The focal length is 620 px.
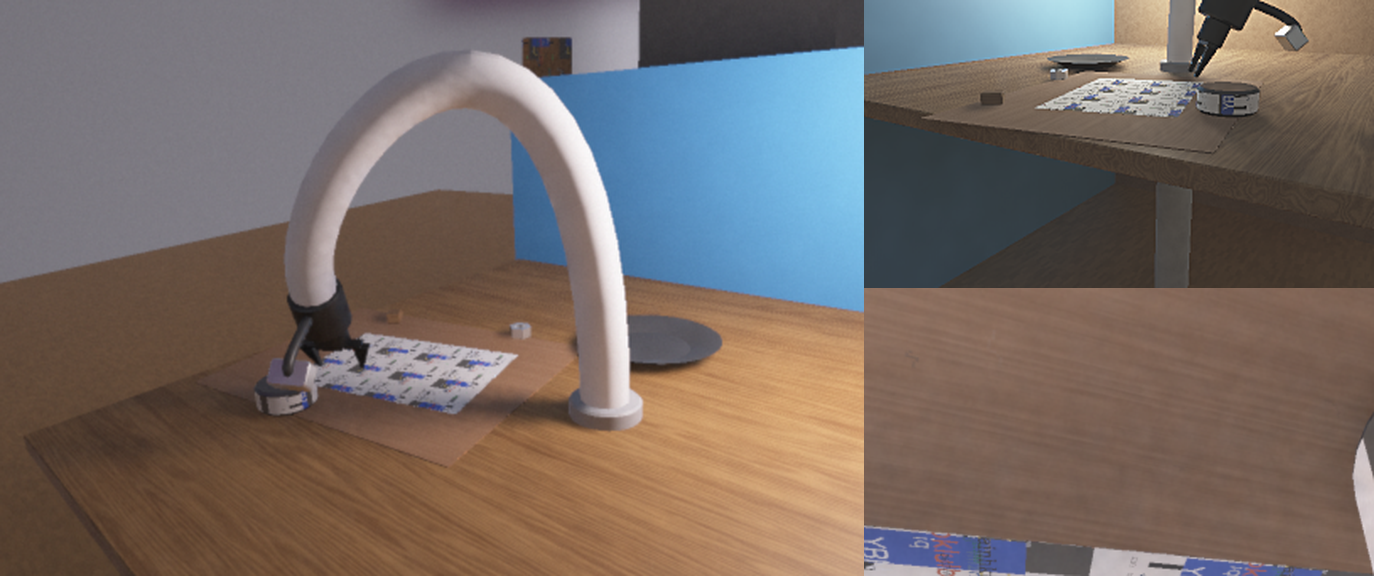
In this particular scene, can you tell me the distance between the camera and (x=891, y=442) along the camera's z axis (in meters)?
0.130

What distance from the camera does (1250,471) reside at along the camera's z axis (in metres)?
0.130

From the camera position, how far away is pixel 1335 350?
0.345 feet

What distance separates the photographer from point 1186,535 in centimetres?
14.8

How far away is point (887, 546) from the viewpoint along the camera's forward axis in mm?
156

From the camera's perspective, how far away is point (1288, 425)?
0.391ft

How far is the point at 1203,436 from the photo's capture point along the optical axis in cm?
12.3

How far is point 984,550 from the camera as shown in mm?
156

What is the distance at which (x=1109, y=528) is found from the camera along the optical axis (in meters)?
0.147
